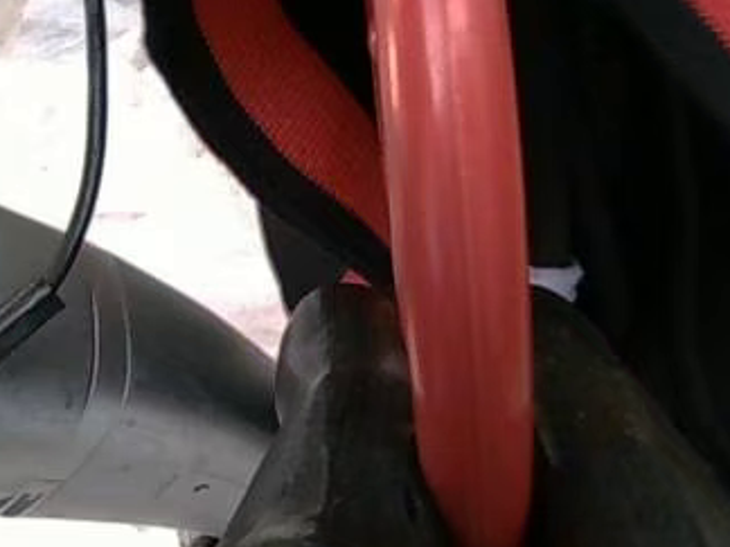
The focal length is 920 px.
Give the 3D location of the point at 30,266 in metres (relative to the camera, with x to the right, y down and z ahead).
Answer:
(-0.098, -0.002, 0.266)

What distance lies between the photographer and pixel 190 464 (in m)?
0.32

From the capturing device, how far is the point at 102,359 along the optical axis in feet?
0.90

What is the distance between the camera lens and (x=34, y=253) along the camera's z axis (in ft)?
0.89

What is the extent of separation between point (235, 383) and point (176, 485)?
0.135 feet

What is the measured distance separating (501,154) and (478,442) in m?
0.02

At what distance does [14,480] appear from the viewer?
27.3cm

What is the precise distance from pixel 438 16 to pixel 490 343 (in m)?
0.02

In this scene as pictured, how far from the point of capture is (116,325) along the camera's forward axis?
28.3cm

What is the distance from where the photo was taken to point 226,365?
1.068ft

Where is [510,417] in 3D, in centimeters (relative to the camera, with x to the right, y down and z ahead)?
(1.0, 1.0, 6.1)

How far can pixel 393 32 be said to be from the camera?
0.06 metres

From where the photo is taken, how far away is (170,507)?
327 millimetres

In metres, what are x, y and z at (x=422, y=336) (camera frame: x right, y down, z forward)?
(0.004, 0.004, 0.060)

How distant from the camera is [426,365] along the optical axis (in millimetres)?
61

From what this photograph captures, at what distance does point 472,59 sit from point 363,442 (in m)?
0.03
